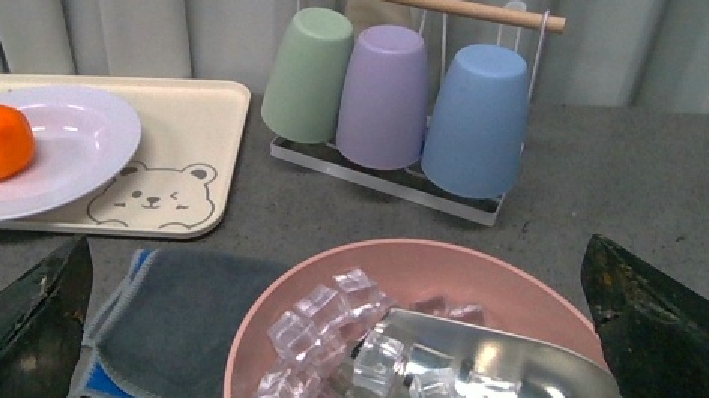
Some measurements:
The pink bowl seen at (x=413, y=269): offset from the fingertips, in the hand frame? Measure in centimetres.
7.6 centimetres to the right, then 19.7 centimetres down, then 19.6 centimetres forward
